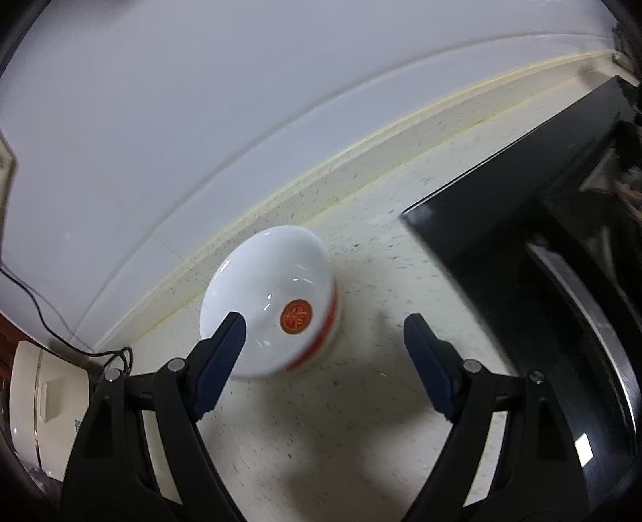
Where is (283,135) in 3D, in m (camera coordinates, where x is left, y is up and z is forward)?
(0.036, 0.104, 0.202)

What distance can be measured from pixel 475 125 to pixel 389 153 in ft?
0.42

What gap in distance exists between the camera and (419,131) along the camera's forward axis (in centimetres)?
22.1

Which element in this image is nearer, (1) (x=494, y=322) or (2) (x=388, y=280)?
(1) (x=494, y=322)

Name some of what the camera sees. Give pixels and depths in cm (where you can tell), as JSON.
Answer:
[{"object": "white bowl", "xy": [273, 297], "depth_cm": 19.0}, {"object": "black glass cooktop", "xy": [522, 241]}]

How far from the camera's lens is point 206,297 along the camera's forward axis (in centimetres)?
16.8

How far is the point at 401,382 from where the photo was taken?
0.13 m

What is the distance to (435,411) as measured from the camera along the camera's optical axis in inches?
4.38

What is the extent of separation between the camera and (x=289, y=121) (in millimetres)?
194

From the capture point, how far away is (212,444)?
15.0cm

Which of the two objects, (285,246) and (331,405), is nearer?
(331,405)

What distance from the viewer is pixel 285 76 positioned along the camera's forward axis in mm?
165

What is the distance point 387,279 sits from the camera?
0.582 ft

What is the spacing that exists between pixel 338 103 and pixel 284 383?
0.24 m

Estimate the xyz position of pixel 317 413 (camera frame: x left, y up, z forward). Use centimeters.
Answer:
(0.5, -10.9, 14.0)

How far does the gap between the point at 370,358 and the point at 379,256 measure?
0.08 meters

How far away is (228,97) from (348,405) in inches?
9.71

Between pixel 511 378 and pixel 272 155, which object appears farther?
pixel 272 155
